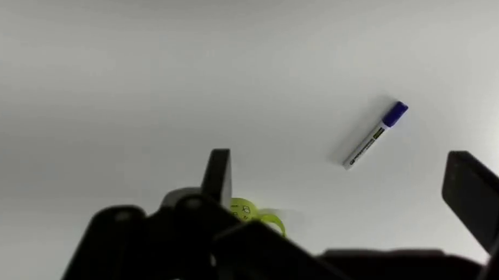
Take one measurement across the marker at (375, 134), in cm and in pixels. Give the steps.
Actual size: about 13.0 cm
Edges: (346, 168), (404, 103)
Apparent size = sqrt((404 - 346)^2 + (168 - 103)^2) = 87 px
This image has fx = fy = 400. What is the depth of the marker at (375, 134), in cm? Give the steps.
Distance from the camera = focal length * actual size / apparent size = 400 * 13.0 / 87 = 59.8 cm
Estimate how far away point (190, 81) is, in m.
0.512
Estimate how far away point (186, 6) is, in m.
0.460
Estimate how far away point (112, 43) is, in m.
0.472
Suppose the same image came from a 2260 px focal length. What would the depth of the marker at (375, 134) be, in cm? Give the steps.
Distance from the camera = focal length * actual size / apparent size = 2260 * 13.0 / 87 = 337.7 cm
